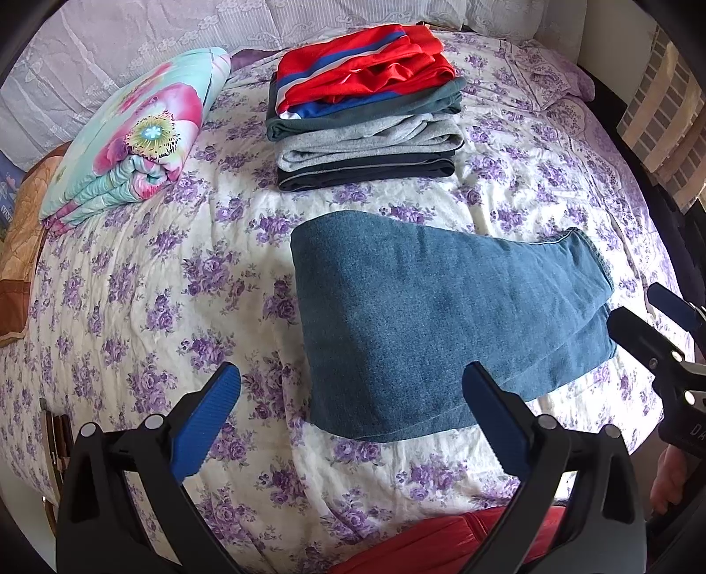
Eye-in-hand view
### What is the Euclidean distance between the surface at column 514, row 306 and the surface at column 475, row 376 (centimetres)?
13 centimetres

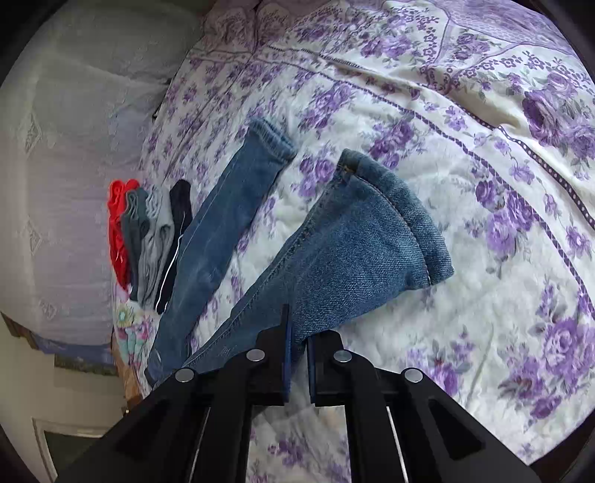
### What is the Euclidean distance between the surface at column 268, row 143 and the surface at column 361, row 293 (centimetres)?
20 centimetres

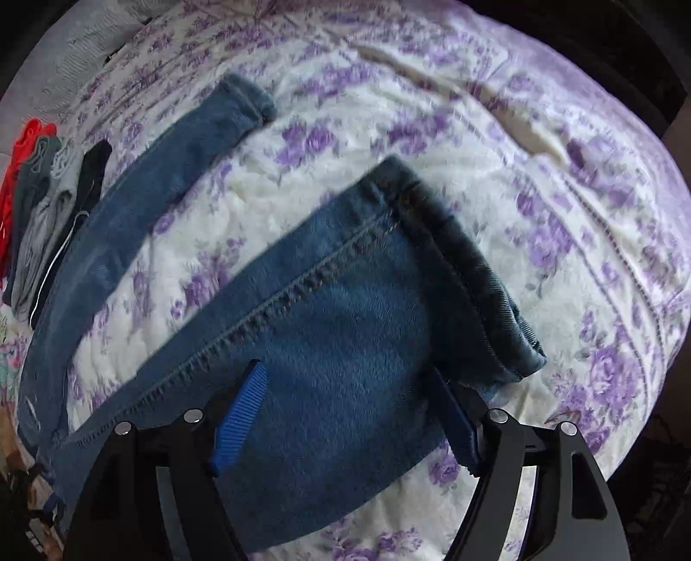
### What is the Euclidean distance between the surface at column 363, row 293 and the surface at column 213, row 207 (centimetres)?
13 centimetres

